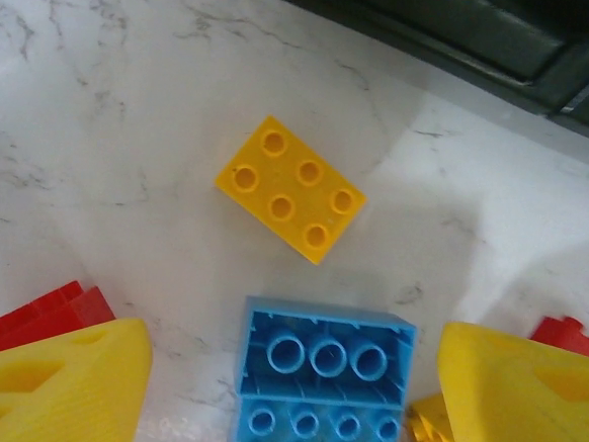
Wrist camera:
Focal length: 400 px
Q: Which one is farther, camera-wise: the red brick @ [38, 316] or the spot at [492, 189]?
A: The spot at [492, 189].
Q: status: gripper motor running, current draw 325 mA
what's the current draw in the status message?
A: the current draw is 325 mA.
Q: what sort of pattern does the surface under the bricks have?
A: it has a marble-like pattern with thin grey veins.
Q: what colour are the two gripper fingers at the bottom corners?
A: the gripper fingers are yellow.
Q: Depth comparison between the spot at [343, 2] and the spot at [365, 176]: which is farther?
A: The spot at [365, 176].
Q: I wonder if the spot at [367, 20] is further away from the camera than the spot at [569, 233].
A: No.
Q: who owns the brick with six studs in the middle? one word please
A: unknown
